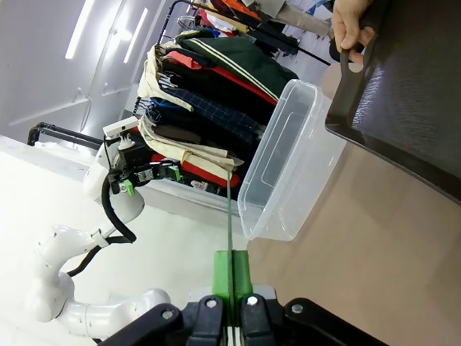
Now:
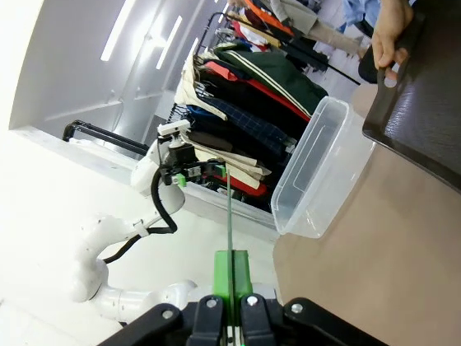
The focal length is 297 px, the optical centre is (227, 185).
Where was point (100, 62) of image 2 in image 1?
[64, 60]
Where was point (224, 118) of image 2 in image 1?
[190, 109]
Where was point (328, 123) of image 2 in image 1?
[297, 109]
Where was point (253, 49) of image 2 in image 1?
[219, 36]
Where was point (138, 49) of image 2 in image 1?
[103, 45]
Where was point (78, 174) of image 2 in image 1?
[44, 179]
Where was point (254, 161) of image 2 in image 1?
[225, 152]
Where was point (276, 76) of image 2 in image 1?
[242, 61]
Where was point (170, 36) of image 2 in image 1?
[137, 29]
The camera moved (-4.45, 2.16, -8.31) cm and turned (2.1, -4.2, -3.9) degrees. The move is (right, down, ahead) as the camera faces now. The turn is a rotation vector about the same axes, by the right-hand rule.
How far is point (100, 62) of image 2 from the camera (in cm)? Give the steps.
Match in image 1: (64, 60)
Lens distortion: too large to triangulate
Depth ≈ 280.3 cm
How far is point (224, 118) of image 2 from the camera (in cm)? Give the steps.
Match in image 1: (190, 109)
Lens distortion: small
Without the rotation = (190, 109) rotated by (-2.1, 4.2, 3.9) degrees = (217, 119)
Parallax in x = 217 - 224 = -7 px, too small to triangulate
Depth ≈ 178.0 cm
